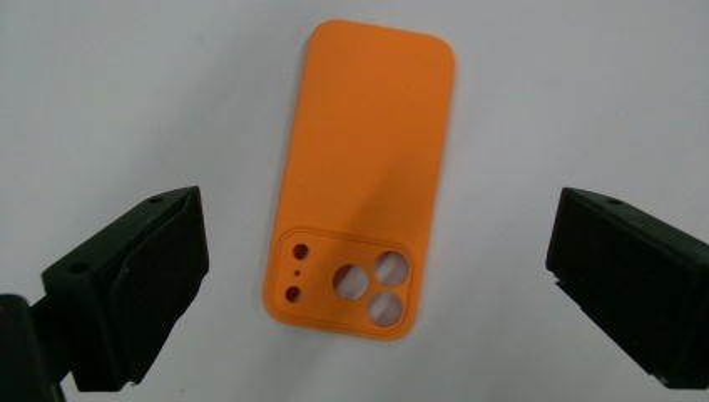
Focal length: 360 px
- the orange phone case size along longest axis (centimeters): 14.9
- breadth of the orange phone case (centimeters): 7.3
